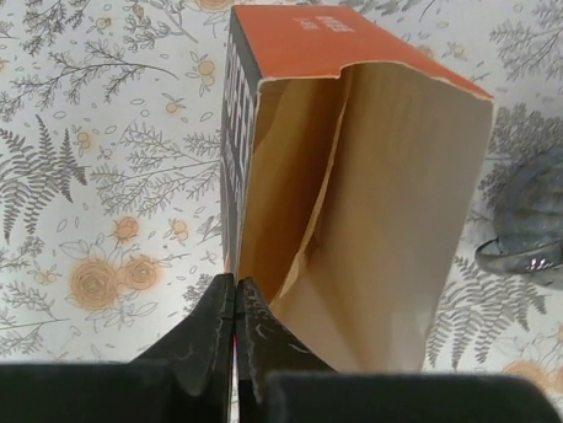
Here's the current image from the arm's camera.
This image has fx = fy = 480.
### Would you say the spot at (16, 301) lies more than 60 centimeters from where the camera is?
No.

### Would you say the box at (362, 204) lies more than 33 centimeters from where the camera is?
No.

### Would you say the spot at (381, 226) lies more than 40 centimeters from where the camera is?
No.

